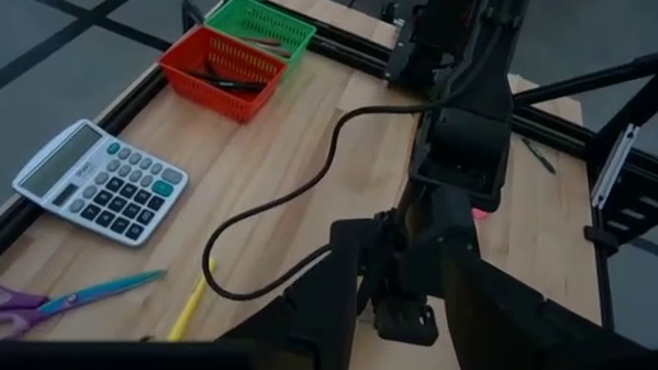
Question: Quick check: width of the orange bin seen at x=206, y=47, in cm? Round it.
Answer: 16

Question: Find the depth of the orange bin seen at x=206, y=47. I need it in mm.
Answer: 650

